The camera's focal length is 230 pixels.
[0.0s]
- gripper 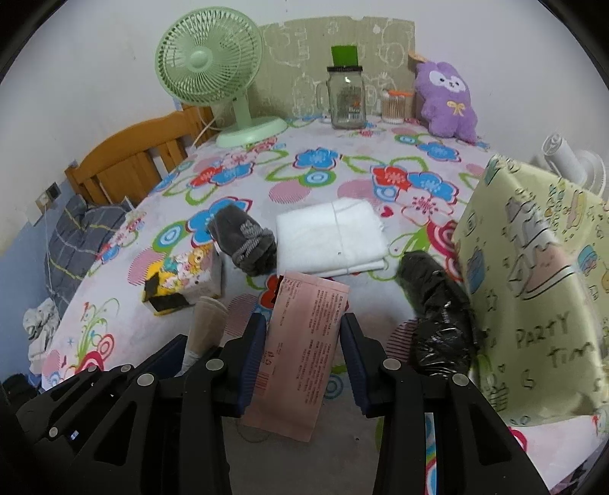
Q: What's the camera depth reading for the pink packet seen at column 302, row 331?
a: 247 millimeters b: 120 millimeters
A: b
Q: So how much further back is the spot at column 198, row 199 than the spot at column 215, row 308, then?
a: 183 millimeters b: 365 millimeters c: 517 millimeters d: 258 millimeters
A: a
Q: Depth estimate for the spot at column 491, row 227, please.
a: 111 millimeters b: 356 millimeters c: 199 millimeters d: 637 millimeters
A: a
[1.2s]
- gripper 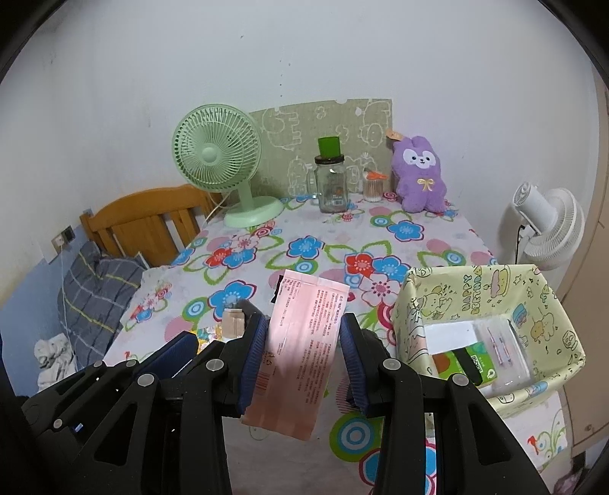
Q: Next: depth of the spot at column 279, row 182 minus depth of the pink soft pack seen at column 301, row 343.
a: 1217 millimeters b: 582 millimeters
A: b
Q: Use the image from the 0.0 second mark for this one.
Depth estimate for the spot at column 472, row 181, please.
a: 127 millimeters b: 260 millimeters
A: b
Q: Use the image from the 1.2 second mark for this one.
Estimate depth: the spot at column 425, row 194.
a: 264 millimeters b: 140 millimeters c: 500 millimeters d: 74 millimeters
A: c
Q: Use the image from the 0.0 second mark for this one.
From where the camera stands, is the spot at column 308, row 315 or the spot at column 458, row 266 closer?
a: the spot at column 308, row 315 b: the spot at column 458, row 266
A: a
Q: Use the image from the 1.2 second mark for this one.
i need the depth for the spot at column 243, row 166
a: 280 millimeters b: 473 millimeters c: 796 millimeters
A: b
